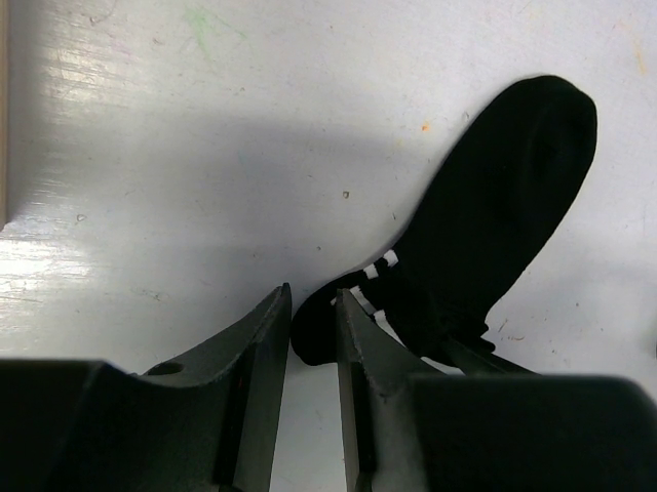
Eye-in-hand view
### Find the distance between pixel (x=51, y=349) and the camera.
About 123 millimetres.

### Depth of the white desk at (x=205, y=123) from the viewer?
About 125 millimetres.

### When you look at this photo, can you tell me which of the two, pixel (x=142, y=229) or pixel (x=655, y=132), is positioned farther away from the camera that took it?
Pixel (x=655, y=132).

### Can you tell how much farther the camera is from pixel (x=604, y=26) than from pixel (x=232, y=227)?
About 53 millimetres.

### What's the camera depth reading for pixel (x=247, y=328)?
About 101 millimetres.

